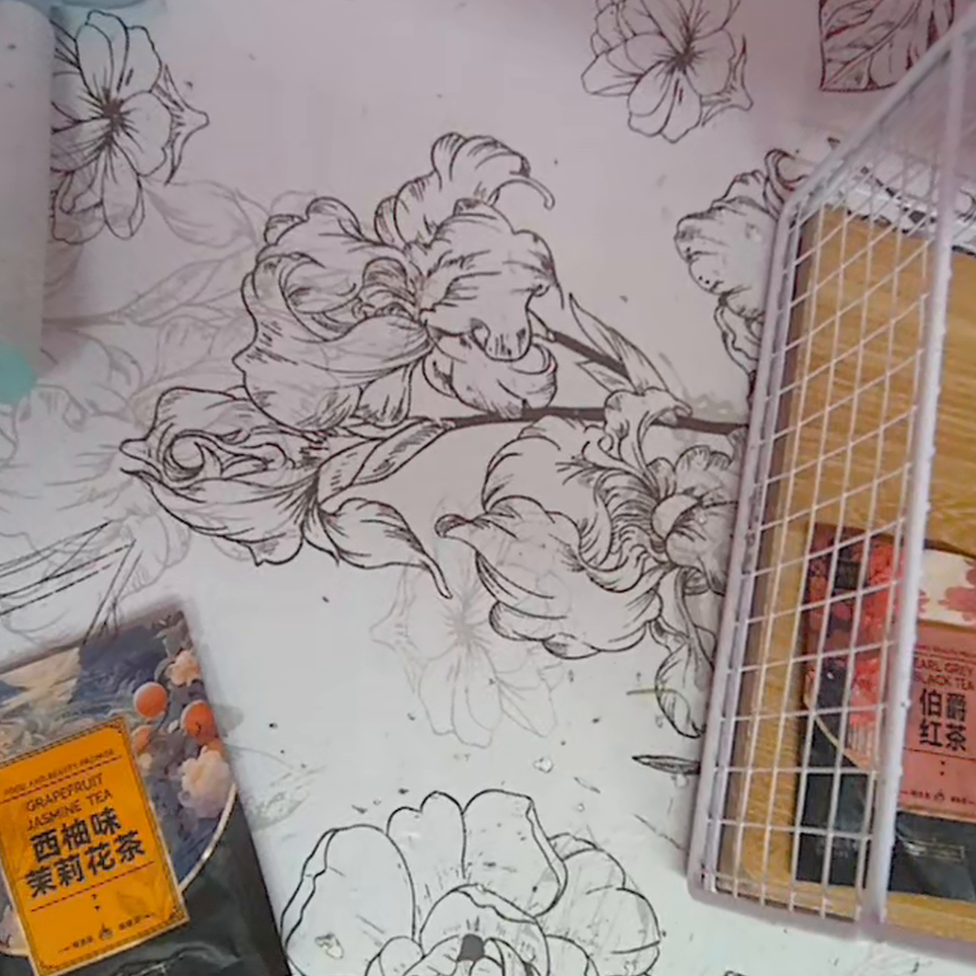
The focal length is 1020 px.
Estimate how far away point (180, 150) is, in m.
0.283
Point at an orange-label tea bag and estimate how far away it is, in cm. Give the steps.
Location: (71, 825)
Opposite edges: (46, 748), (113, 954)
Span in pixels = sqrt((113 - 46)^2 + (954 - 748)^2) = 217 px
Real span: about 4.9 cm
Depth = focal length * real span / span in pixels = 1020 * 4.9 / 217 = 23.0 cm
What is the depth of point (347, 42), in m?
0.297
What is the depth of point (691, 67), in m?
0.318
